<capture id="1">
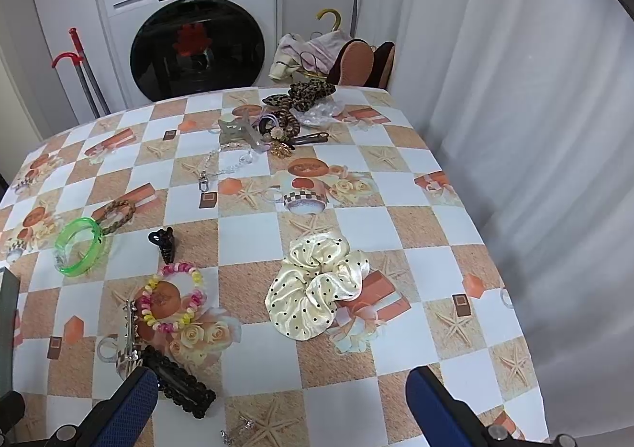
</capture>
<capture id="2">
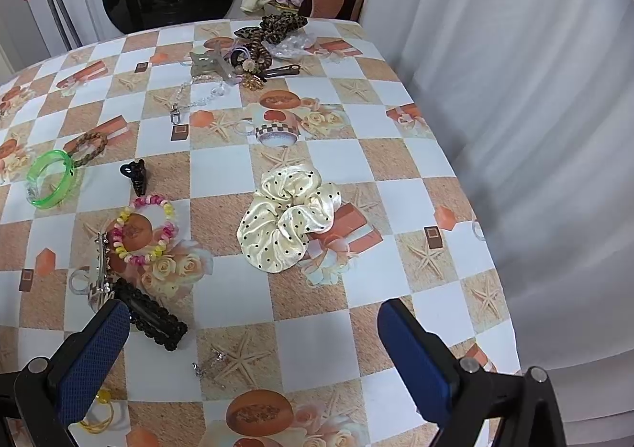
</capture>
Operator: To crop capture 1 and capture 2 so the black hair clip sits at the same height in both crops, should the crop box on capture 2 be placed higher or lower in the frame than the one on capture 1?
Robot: higher
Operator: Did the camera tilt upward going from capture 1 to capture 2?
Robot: no
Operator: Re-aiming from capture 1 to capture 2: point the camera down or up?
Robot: down
